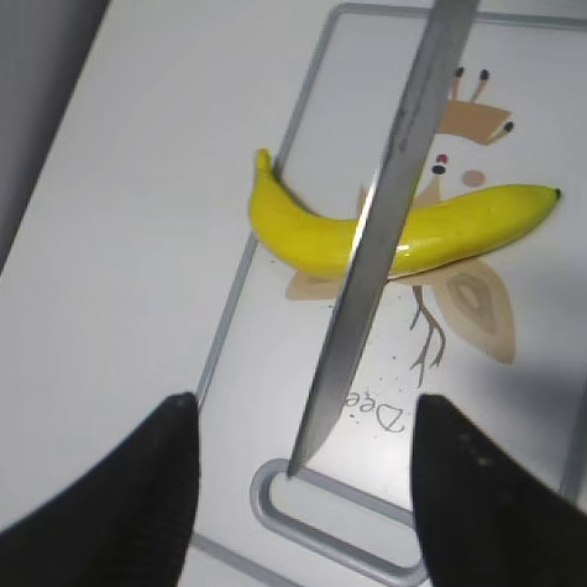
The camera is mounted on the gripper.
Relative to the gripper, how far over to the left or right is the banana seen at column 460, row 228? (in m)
It's 0.084m to the right.
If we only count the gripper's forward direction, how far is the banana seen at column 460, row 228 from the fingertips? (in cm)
Approx. 20.5cm.
